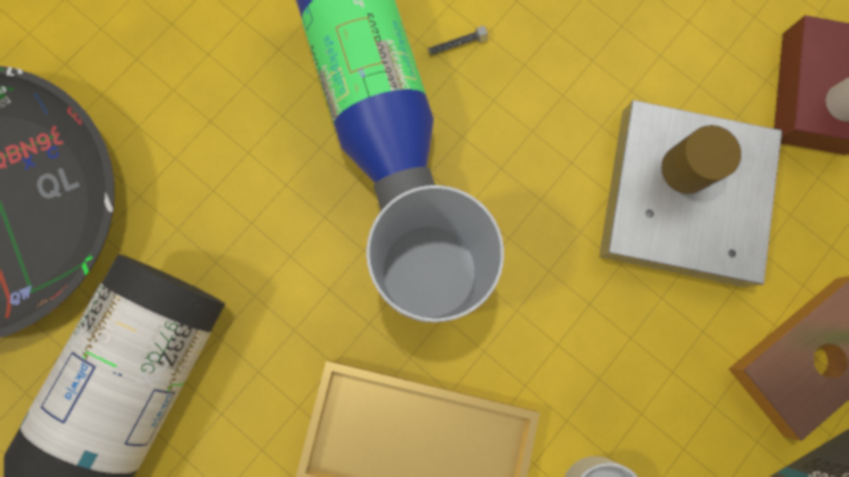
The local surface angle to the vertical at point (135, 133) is 90 degrees.
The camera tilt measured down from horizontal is 80 degrees.
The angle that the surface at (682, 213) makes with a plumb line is 90 degrees.
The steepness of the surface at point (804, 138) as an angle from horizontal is 89 degrees.
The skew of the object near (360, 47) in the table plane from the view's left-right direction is 72 degrees.
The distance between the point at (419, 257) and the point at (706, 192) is 6.0 inches.
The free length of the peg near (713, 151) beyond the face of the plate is 1.2 inches.
